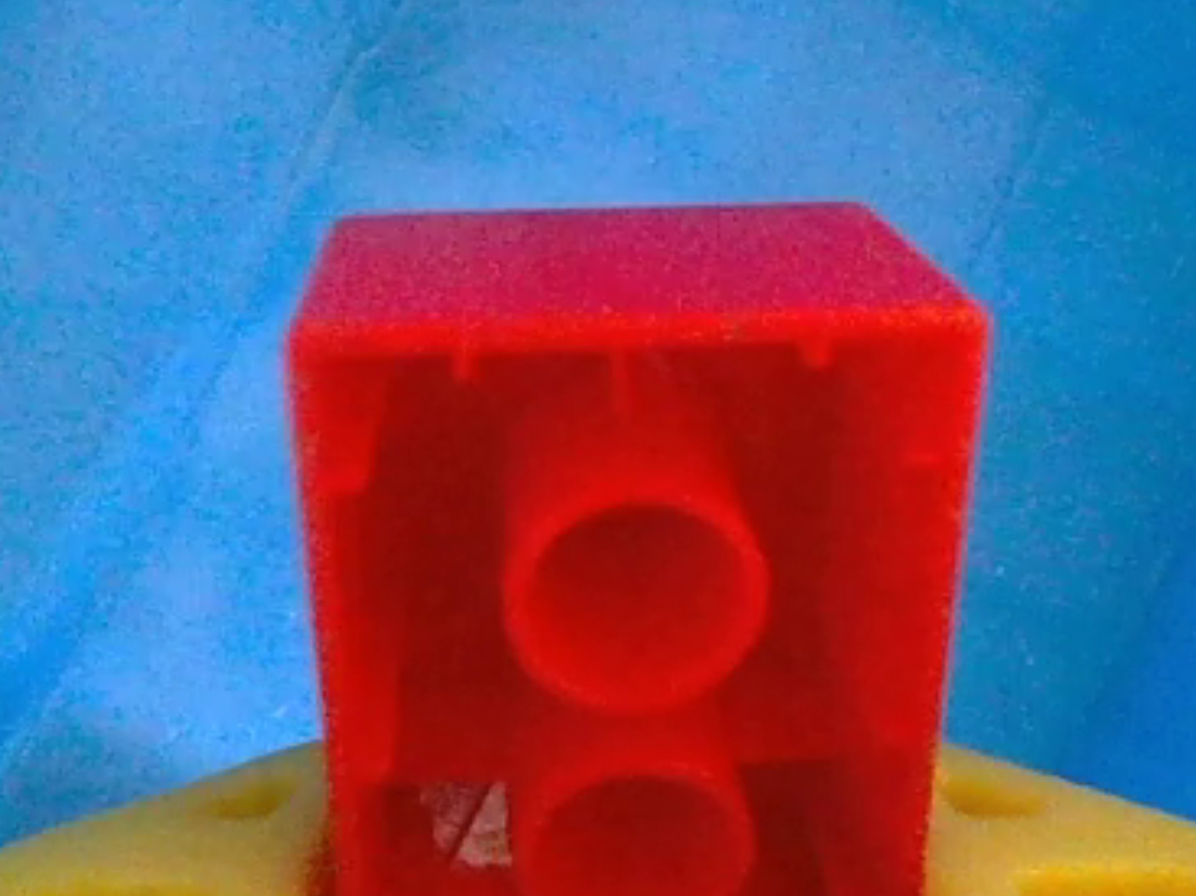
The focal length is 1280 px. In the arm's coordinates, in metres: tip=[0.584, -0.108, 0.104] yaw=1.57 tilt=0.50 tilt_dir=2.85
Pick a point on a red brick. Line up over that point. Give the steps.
Red brick: pixel (633, 623)
Where the gripper would land: (610, 809)
Error right in the image ≈ -0.003 m
Error up in the image ≈ 0.019 m
Image right, in the arm's axes = (cos(yaw), sin(yaw)) = (cos(1.57), sin(1.57)) = (0.001, 1.000)
Image up, in the arm's axes = (-sin(yaw), cos(yaw)) = (-1.000, 0.001)
Move = error right × image right + error up × image up = -0.003 × (0.001, 1.000) + 0.019 × (-1.000, 0.001) = (-0.019, -0.003) m
Target = tip + move = (0.584, -0.108) + (-0.019, -0.003) = (0.565, -0.111) m
Length of the move = √((-0.019)² + (-0.003)²) = 0.019 m
Lined up already (within 0.02 m)? 0.019 < 0.02, so yes
